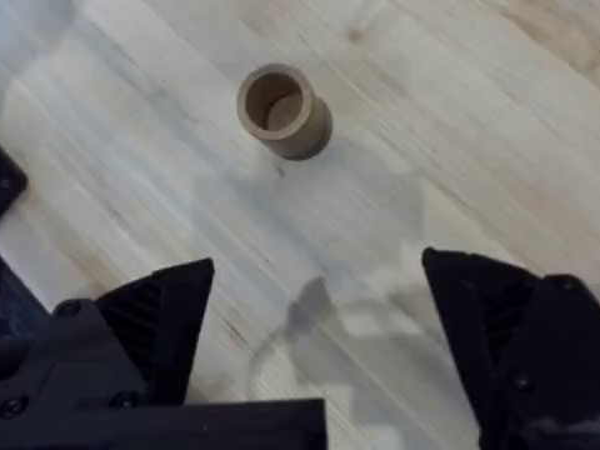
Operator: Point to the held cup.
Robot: no held cup visible
